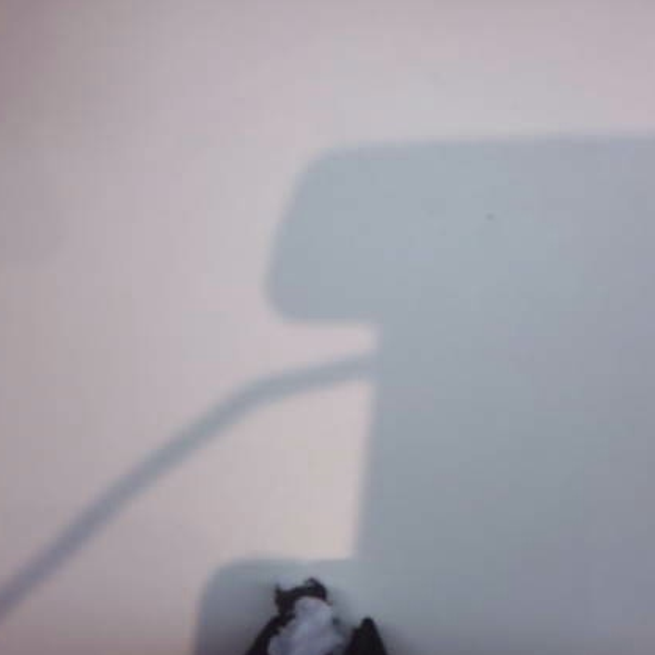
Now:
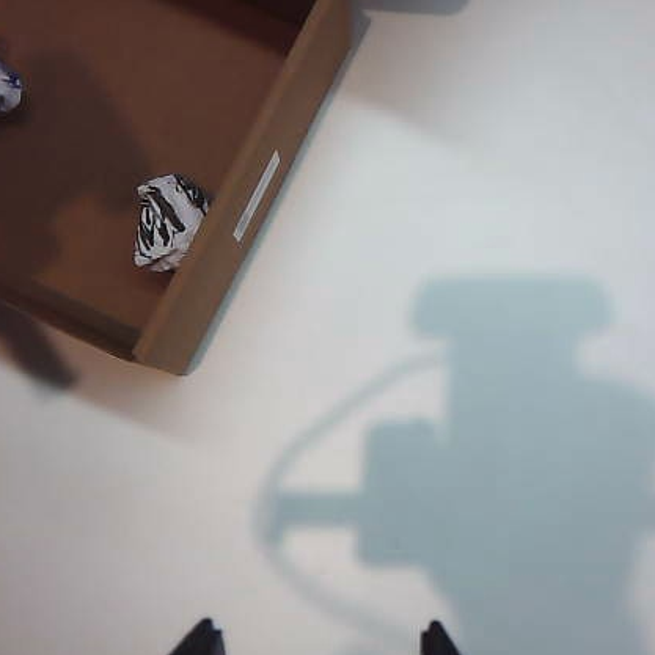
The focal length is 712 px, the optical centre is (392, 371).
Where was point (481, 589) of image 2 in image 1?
out of view
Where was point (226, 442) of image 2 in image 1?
out of view
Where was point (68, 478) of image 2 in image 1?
out of view
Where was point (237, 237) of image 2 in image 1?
out of view
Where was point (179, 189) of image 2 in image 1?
out of view
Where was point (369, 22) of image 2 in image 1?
out of view
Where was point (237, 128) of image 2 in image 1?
out of view
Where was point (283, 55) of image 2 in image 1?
out of view
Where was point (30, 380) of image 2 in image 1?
out of view
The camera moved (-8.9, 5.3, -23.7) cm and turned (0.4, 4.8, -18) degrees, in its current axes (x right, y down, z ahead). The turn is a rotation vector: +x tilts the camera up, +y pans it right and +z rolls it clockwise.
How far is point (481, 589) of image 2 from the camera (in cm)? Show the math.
In image 1: out of view, so can't triangulate
Estimated depth ~ 33.3 cm
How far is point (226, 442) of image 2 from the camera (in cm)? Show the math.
In image 1: out of view, so can't triangulate
Estimated depth ~ 34.0 cm
